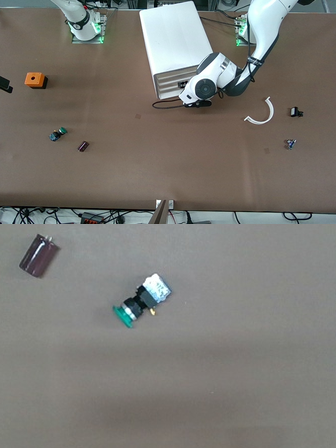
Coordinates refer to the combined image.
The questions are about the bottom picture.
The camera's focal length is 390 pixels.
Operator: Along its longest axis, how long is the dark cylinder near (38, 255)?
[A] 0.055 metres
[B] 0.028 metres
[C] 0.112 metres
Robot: A
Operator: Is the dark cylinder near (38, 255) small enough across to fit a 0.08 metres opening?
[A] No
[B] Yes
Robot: B
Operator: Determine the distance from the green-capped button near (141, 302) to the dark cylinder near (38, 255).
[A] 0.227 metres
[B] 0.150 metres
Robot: B
